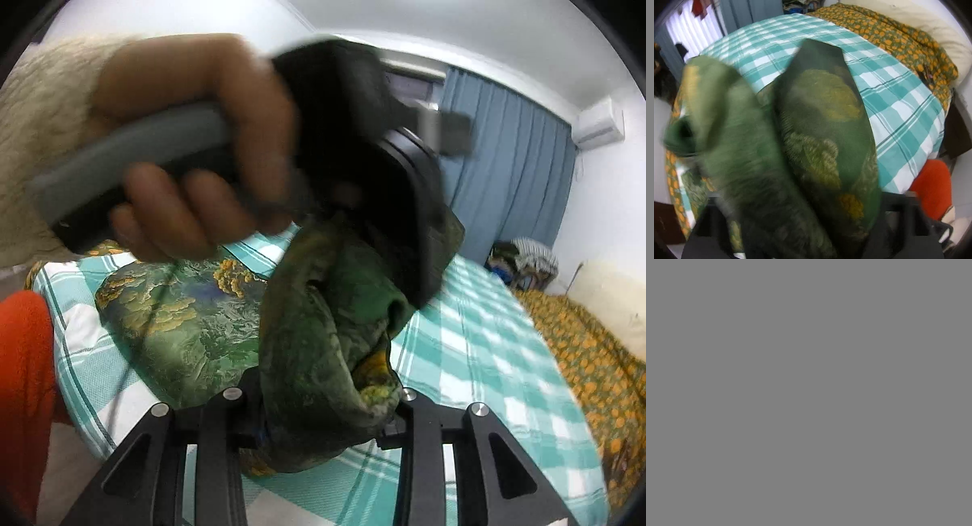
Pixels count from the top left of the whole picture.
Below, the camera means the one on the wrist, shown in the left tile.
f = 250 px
(1) Camera-to-pixel <504, 260> range? Roughly is fine.
Solution: 75 inches
(2) What depth would a depth sensor at the camera report for the checked bed cover at <464, 324>? Roughly is fine.
Solution: 25 inches
(3) Check whether the distance from the camera to pixel <480, 149> exceeds 40 inches. Answer yes or no.
Solution: Yes
(4) Straight-line distance, pixel <152, 206> to the checked bed cover at <464, 324>? Roughly is fine.
Solution: 30 inches
(5) Give the range difference of pixel <249, 217> relative to pixel <152, 206>. Roughly is fine.
Solution: 1 inch
(6) For pixel <221, 205> and pixel <438, 353>, whose distance to the camera is larger?
Solution: Pixel <438, 353>
